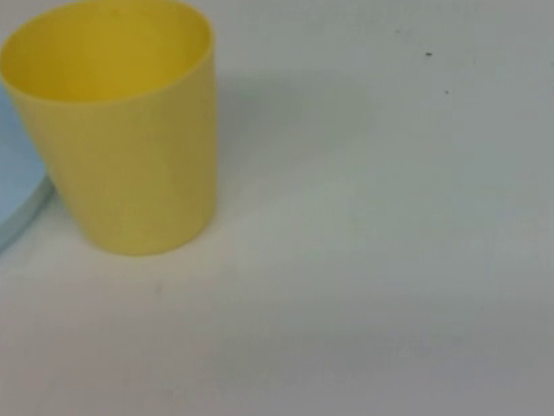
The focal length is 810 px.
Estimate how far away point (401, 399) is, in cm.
26.2
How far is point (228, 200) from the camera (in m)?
0.337
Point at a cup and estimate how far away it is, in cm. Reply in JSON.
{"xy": [117, 129], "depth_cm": 27.1}
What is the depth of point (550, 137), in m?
0.357
